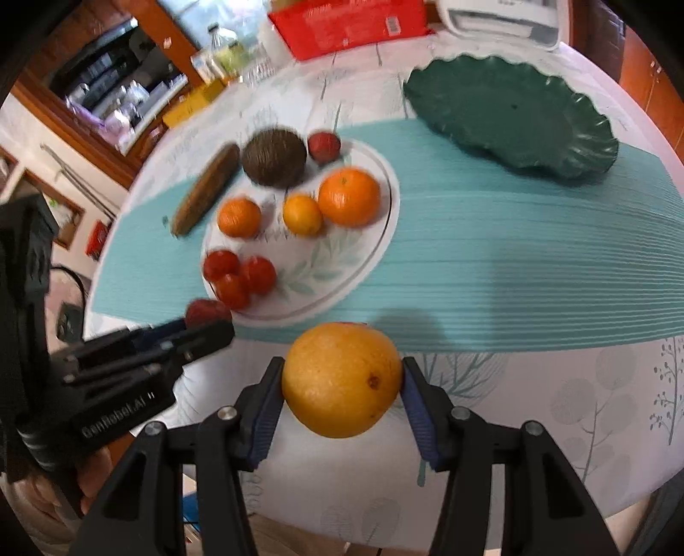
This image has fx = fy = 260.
The real-world width of the large yellow-orange fruit at pixel column 342, row 380 is close to 4.8 centimeters.
In camera coordinates, the large yellow-orange fruit at pixel column 342, row 380 has a depth of 9.1 centimeters.
